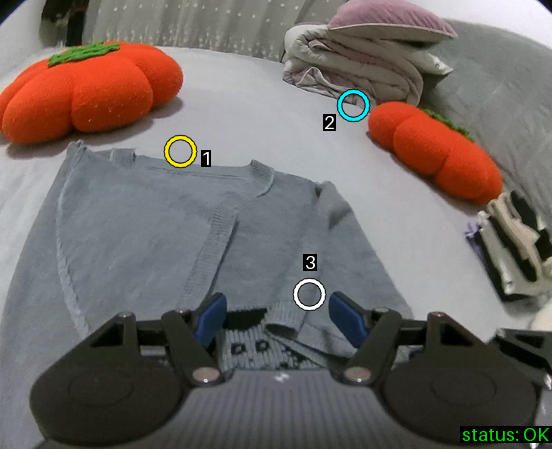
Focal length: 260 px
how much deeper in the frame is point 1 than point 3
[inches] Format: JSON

{"answer_in": 4}

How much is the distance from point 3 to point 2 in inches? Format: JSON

{"answer_in": 31}

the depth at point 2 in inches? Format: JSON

{"answer_in": 31}

